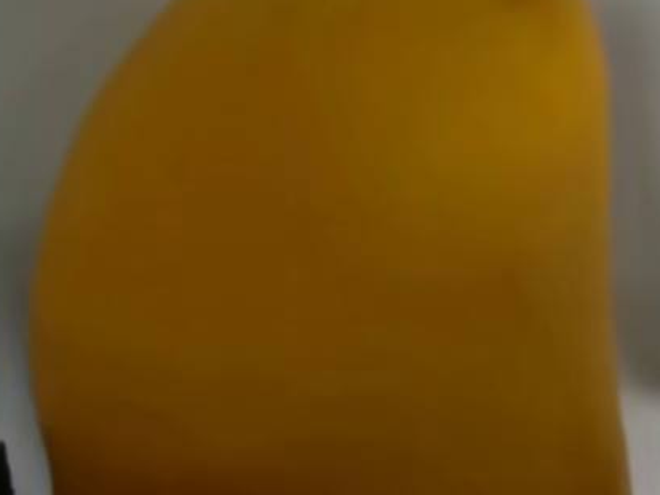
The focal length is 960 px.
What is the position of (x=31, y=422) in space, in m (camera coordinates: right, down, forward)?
(-0.046, 0.027, 0.151)

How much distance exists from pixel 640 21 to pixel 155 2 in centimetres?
6.1

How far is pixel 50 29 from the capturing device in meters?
0.12

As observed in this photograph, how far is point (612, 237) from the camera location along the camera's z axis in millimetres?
134

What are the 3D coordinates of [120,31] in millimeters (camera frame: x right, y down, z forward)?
(-26, -27, 124)

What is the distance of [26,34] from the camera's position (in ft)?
0.41

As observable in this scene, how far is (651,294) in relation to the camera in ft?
0.45

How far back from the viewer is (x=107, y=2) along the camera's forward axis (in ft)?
0.40

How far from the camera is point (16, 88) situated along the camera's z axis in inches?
5.04

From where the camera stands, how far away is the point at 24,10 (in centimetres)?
12.4

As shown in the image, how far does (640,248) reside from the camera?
0.14 meters

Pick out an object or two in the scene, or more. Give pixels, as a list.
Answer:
- mango (333, 285)
